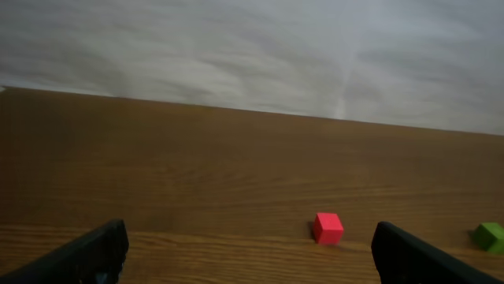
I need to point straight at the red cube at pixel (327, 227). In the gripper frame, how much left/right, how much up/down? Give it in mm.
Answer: 87mm to the right, 152mm down
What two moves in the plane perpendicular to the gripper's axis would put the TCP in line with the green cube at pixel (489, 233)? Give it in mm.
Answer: 306mm to the right, 180mm down
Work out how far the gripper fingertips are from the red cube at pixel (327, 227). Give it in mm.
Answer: About 238mm
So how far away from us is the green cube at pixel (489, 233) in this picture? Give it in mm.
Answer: About 332mm
